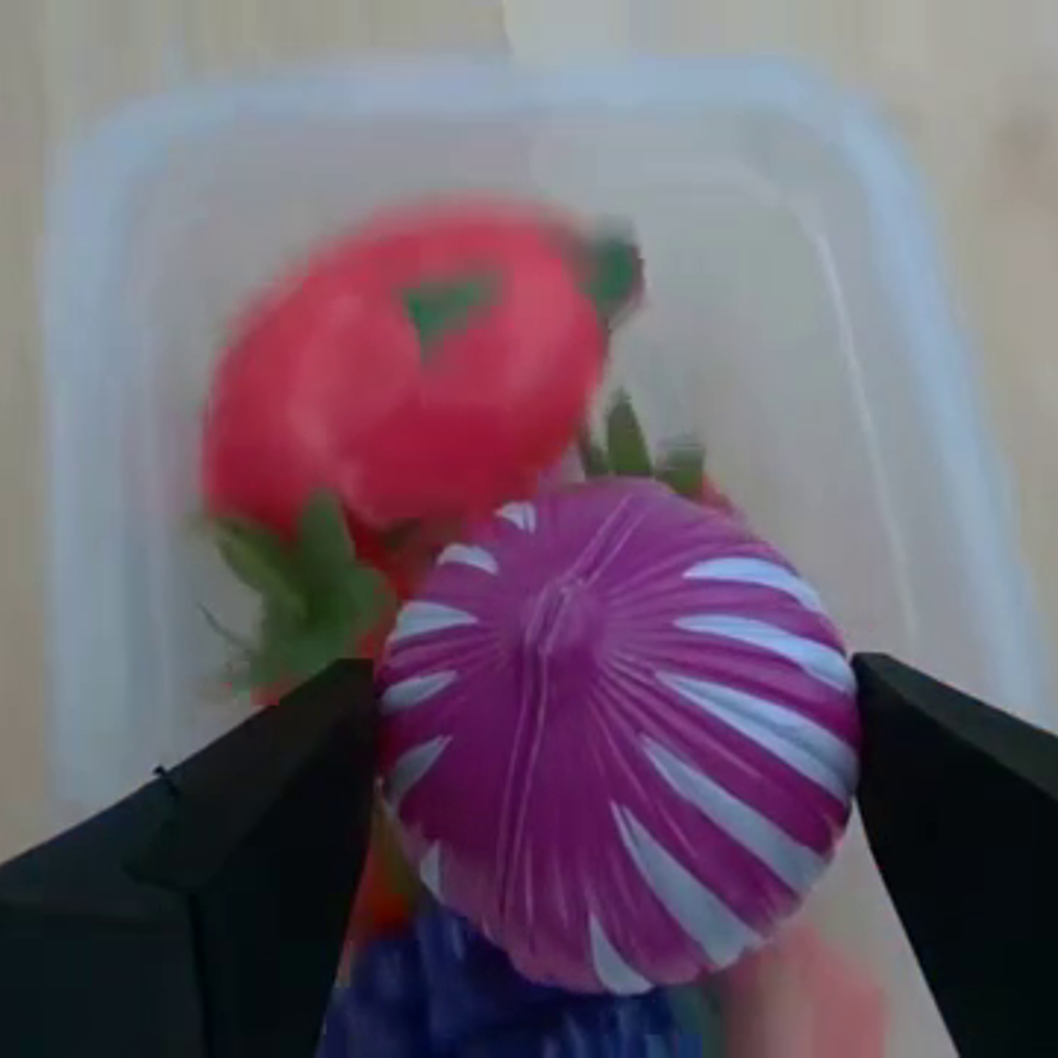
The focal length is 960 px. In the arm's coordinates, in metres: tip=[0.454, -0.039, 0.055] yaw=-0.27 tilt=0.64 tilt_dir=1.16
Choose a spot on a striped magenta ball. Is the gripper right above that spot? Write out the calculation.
Striped magenta ball: pixel (621, 721)
Spot straight below the gripper: (609, 696)
Gap right in the picture ≈ -0.003 m
Gap up in the picture ≈ -0.004 m
Picture right, in the arm's axes = (cos(yaw), sin(yaw)) = (cos(-0.27), sin(-0.27)) = (0.964, -0.267)
Picture up, in the arm's axes = (-sin(yaw), cos(yaw)) = (0.267, 0.964)
Move = gap right × picture right + gap up × picture up = -0.003 × (0.964, -0.267) + (-0.004) × (0.267, 0.964) = (-0.004, -0.003) m
New position = tip + move = (0.454, -0.039) + (-0.004, -0.003) = (0.450, -0.042) m
Distance to move = √((-0.004)² + (-0.003)²) = 0.005 m
Lined up (within 0.02 m)? 0.005 < 0.02, so yes
